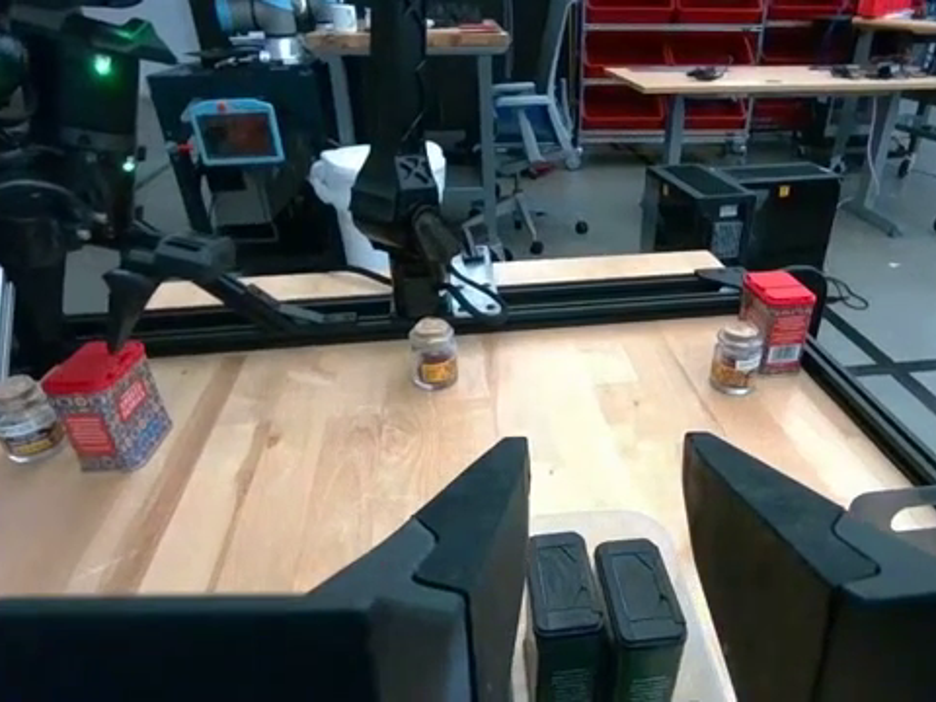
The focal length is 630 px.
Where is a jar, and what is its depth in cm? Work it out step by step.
Position in the image: (26, 428)
Edge pixels: (1, 380), (43, 457)
Apparent span = √((43 - 1)² + (457 - 380)²) = 88 px
Real span ≈ 6.6 cm
Distance from the camera = focal length × real span / apparent span = 630 × 6.6 / 88 = 47.2 cm
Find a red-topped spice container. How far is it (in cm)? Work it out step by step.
Position in the image: (100, 389)
Edge pixels: (83, 347), (142, 464)
Apparent span = √((142 - 83)² + (464 - 347)²) = 131 px
Real span ≈ 9.8 cm
Distance from the camera = focal length × real span / apparent span = 630 × 9.8 / 131 = 47.1 cm
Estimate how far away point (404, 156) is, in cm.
57.6
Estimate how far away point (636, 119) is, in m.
4.04
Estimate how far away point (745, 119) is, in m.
4.16
